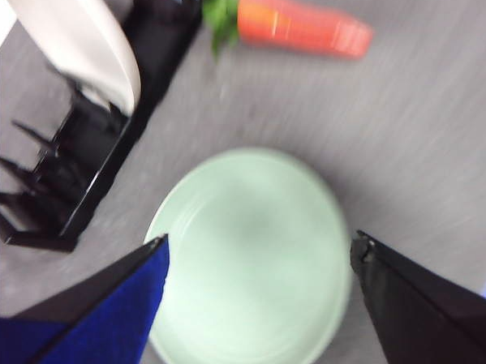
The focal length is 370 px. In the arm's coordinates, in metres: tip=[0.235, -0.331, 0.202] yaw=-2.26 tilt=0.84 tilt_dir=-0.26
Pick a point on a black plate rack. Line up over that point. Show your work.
Black plate rack: pixel (47, 216)
Going straight down, the gripper lands at: (365, 286)
Offset right in the image ≈ -0.349 m
Offset up in the image ≈ 0.092 m
Image right, in the arm's axes = (cos(yaw), sin(yaw)) = (cos(-2.26), sin(-2.26)) = (-0.636, -0.772)
Image up, in the arm's axes = (-sin(yaw), cos(yaw)) = (0.772, -0.636)
Move = offset right × image right + offset up × image up = -0.349 × (-0.636, -0.772) + 0.092 × (0.772, -0.636) = (0.293, 0.211) m
New position = tip + move = (0.235, -0.331) + (0.293, 0.211) = (0.528, -0.120) m
Length of the move = √(0.293² + 0.211²) = 0.361 m
Already lined up (within 0.02 m)? 0.361 ≥ 0.02, so no
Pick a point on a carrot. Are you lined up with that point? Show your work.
Carrot: pixel (261, 15)
Going straight down, the gripper lands at: (365, 286)
Offset right in the image ≈ -0.061 m
Offset up in the image ≈ 0.256 m
Image right, in the arm's axes = (cos(yaw), sin(yaw)) = (cos(-2.26), sin(-2.26)) = (-0.636, -0.772)
Image up, in the arm's axes = (-sin(yaw), cos(yaw)) = (0.772, -0.636)
Move = offset right × image right + offset up × image up = -0.061 × (-0.636, -0.772) + 0.256 × (0.772, -0.636) = (0.236, -0.116) m
New position = tip + move = (0.235, -0.331) + (0.236, -0.116) = (0.471, -0.447) m
Length of the move = √(0.236² + (-0.116)²) = 0.263 m
Lined up (within 0.02 m)? 0.263 ≥ 0.02, so no
